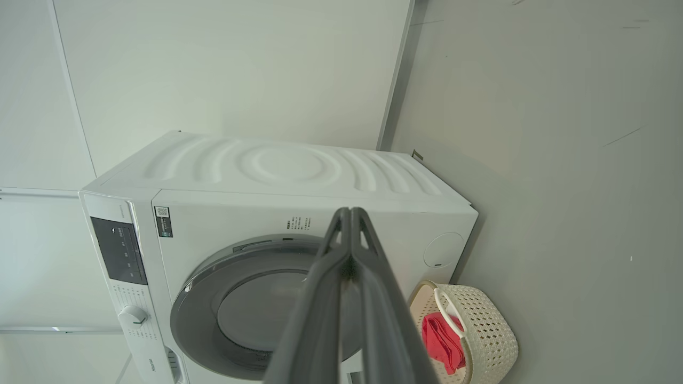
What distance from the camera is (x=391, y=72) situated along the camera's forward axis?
103.3cm

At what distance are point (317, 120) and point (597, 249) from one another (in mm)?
952

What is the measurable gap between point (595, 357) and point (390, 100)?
0.996 metres

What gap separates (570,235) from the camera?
0.438 meters

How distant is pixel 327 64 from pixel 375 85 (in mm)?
205

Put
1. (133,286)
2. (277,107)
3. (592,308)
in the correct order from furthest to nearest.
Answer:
1. (277,107)
2. (133,286)
3. (592,308)

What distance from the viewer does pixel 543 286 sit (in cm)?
47.8

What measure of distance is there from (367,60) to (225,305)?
97.5 centimetres

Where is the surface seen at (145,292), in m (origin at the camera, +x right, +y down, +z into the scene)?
(-0.418, 0.171, 0.550)

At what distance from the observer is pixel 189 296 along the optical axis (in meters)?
0.507

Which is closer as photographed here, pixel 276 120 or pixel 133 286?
pixel 133 286

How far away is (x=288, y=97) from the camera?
3.309ft

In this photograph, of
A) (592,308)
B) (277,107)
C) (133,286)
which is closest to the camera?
(592,308)

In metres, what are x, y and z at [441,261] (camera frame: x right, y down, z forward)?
(0.240, 0.114, 0.617)

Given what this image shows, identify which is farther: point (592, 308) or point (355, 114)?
point (355, 114)

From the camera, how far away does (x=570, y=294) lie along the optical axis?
43.0cm

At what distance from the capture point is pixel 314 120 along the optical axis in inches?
42.19

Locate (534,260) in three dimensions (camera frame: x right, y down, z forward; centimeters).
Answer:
(38.1, 9.3, 49.9)

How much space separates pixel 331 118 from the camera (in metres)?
1.079

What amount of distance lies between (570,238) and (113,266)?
86.7cm

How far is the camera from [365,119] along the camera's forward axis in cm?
110.2

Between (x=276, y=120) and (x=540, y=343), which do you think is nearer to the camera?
(x=540, y=343)
